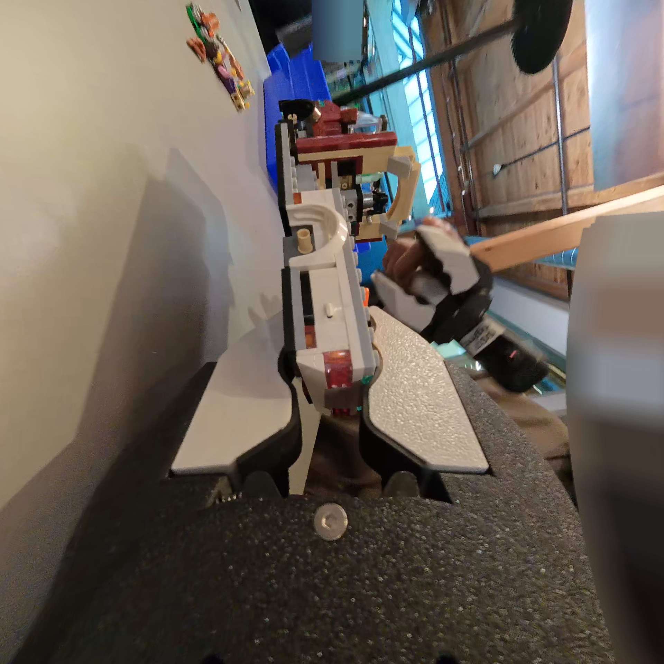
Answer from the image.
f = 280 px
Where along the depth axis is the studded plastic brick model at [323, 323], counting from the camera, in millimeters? 86 millimeters from the camera.
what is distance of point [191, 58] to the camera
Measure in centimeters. It's about 23.2 centimeters away.
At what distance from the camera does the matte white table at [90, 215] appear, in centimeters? Roughly 10.7 centimeters from the viewpoint.
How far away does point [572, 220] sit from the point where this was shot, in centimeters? It's roughly 162.6 centimeters from the lens.
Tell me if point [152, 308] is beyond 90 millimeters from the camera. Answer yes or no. yes
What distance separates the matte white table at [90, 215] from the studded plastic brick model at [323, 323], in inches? 4.0 inches
